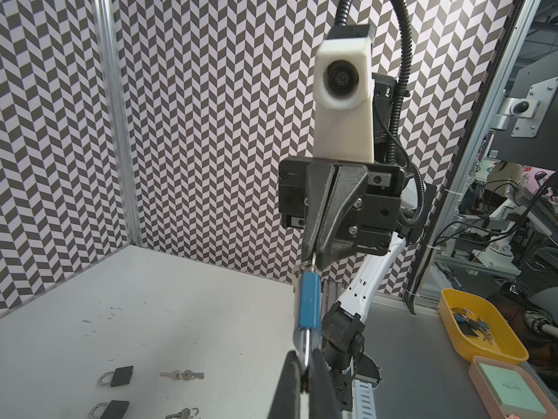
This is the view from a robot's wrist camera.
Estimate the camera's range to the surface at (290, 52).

64.6 cm.

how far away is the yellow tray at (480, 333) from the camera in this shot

62.3 cm.

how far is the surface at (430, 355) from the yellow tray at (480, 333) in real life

21.2 cm.

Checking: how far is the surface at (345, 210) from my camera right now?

15.3 cm.

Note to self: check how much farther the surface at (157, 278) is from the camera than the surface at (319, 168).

54.5 cm.

